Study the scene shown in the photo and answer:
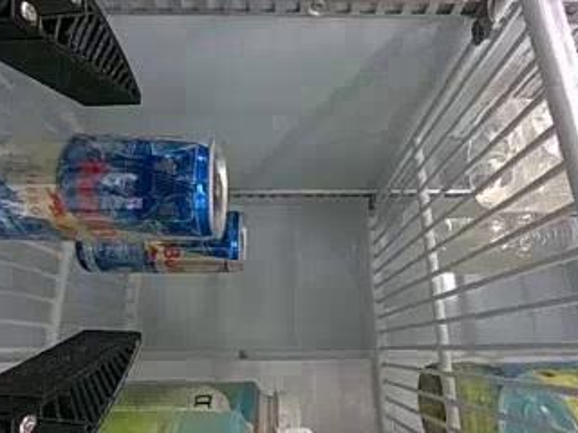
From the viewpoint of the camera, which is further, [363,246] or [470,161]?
[363,246]

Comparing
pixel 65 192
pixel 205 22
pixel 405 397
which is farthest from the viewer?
pixel 405 397

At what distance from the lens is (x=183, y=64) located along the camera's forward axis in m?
0.256

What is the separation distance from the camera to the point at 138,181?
17.3 centimetres

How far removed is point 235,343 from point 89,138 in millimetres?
330

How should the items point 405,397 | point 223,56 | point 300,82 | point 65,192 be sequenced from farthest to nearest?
point 405,397 → point 300,82 → point 223,56 → point 65,192

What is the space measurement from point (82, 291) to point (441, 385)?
316 mm

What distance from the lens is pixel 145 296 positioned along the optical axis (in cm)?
46.3

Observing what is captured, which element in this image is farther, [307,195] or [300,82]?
[307,195]

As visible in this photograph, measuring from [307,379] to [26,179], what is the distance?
34.9cm

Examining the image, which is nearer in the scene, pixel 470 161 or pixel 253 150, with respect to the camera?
pixel 470 161

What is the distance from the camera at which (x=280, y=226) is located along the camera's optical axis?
0.491 m

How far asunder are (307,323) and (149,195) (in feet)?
1.081

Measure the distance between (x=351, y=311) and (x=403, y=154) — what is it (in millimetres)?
204

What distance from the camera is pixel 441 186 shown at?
31.1cm

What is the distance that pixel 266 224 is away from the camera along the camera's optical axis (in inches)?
19.31

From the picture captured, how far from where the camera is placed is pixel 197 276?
0.472 metres

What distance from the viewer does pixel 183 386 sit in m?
0.286

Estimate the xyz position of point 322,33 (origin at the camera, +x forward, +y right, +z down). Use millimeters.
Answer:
(232, 20, -109)

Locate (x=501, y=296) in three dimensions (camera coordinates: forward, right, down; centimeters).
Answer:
(48.6, 26.3, 10.0)

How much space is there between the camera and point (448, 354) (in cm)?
27.2

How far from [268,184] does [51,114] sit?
0.750 ft

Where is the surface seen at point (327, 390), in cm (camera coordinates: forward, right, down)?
(42.4, 4.2, 18.9)
